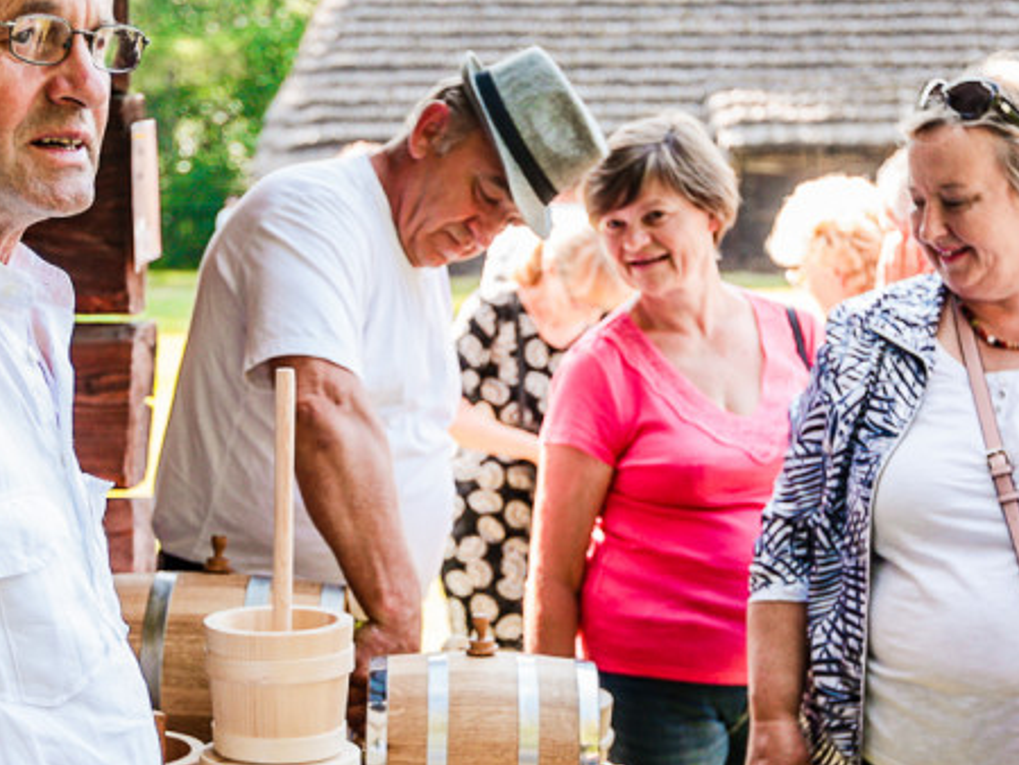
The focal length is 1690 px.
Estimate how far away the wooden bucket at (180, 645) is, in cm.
222.5
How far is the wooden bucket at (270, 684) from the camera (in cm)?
194.8
